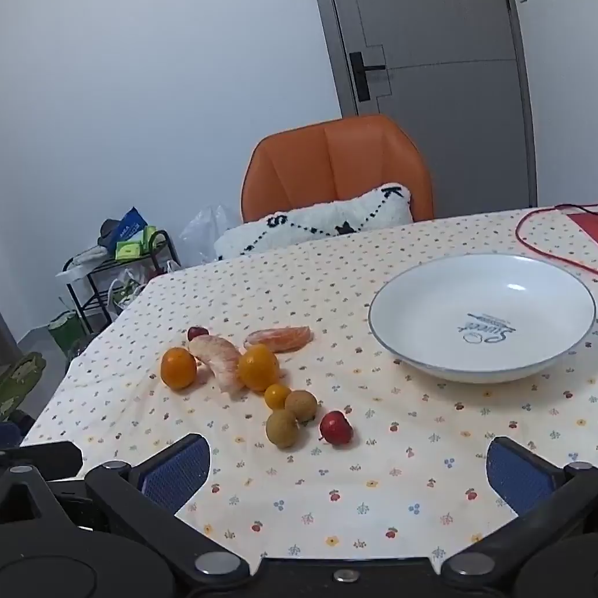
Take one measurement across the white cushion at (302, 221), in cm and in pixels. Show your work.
Real span ~ 48.0 cm
Opposite edges: (217, 238), (410, 201)
Span in pixels = sqrt((410 - 217)**2 + (238 - 201)**2) = 197 px
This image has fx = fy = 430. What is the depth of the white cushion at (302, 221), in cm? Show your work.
Depth = focal length * real span / span in pixels = 430 * 48.0 / 197 = 104.8 cm
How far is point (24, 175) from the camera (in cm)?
190.0
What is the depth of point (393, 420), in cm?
32.5
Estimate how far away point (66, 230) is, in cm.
210.8
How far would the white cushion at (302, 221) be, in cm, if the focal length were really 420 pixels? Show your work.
Depth = focal length * real span / span in pixels = 420 * 48.0 / 197 = 102.3 cm
